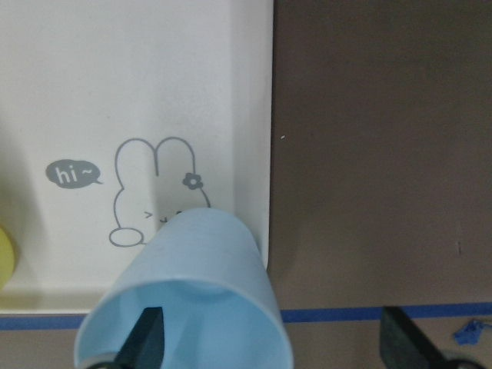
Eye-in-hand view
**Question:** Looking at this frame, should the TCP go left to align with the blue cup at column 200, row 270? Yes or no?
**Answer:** Yes.

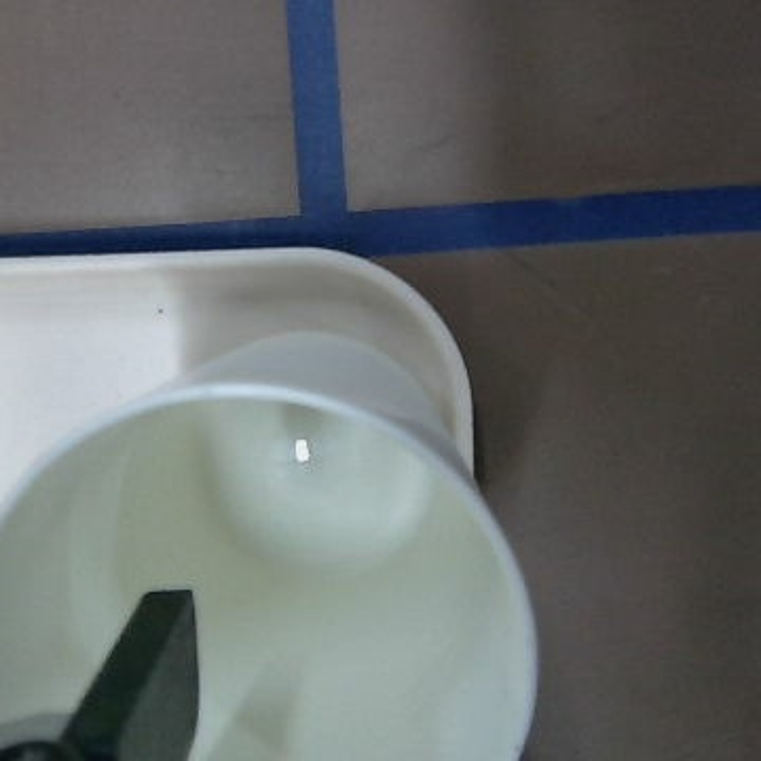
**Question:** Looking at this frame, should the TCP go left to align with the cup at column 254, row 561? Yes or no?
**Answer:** Yes.

